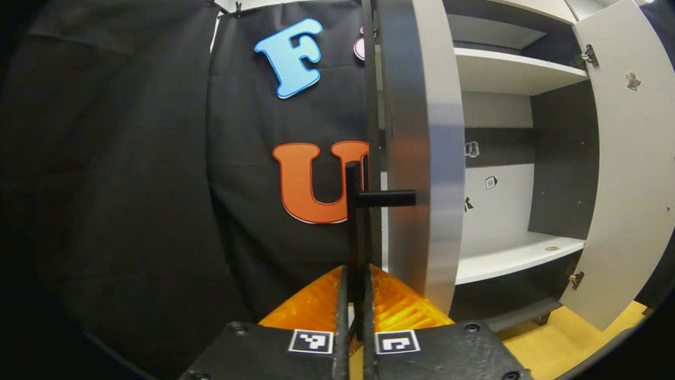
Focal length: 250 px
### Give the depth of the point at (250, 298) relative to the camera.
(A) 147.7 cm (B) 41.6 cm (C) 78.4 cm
(C)

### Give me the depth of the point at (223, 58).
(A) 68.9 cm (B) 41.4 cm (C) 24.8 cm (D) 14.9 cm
(A)

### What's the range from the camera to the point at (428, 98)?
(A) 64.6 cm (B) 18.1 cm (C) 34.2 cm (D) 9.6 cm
(D)

